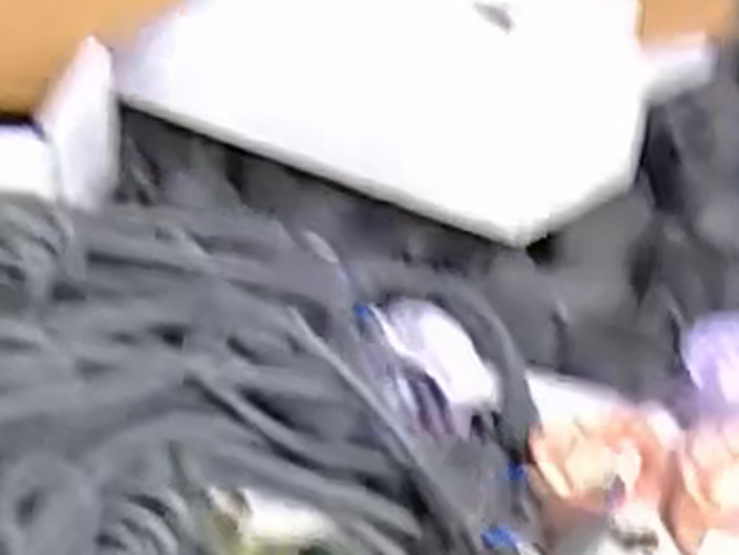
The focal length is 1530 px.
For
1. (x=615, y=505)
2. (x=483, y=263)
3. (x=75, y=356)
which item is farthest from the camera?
(x=483, y=263)

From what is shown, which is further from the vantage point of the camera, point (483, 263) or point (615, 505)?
point (483, 263)

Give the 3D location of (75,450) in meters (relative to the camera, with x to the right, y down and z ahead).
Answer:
(-0.110, 0.065, 0.585)

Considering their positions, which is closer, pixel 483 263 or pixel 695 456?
pixel 695 456

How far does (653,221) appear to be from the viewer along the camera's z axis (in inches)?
36.69

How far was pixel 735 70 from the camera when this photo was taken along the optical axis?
3.837ft

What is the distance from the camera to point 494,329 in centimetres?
79.5

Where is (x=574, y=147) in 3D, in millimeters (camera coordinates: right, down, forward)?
(126, -79, 932)

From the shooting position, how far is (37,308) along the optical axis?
2.109 feet

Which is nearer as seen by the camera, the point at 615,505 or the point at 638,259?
the point at 615,505

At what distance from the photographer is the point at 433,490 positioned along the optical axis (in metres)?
0.652

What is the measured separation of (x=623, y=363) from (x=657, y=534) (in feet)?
0.466

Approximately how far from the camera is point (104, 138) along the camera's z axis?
913 millimetres

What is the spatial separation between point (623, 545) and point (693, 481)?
0.047 m

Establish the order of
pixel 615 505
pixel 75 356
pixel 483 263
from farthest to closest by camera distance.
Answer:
pixel 483 263
pixel 615 505
pixel 75 356

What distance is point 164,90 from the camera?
94.8 cm

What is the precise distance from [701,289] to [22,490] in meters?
0.441

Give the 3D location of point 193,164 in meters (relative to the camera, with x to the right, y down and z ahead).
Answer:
(-0.109, -0.071, 0.981)

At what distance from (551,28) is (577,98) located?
0.044 m

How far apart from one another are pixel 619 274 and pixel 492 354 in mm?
159

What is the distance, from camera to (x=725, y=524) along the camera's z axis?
27.02 inches

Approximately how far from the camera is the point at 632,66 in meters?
0.909

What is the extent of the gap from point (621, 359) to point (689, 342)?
38 mm
